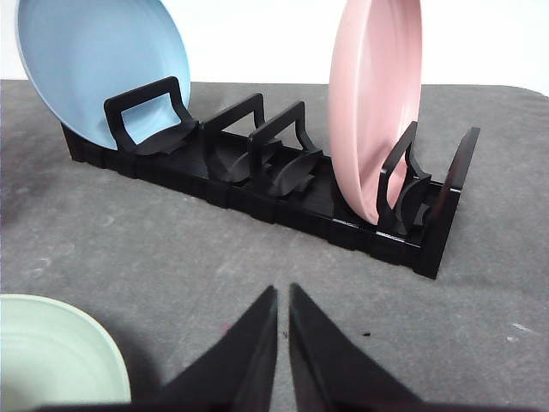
What depth does the camera see the pink plate seen at (373, 103) at? [inches] 13.6
If I'm looking through this camera, how far away is the black rack seen at (283, 184)? [inches] 14.3
Please determine how far apart the pink plate seen at (373, 103) and the black rack seen at (283, 184) are. [inches] 4.3
Give me the range from the camera to the blue plate seen at (99, 64). [inches] 16.5
Quick one: depth of the point at (345, 50)? [inches] 9.1
Let me know the depth of the point at (334, 389). [inches] 2.4
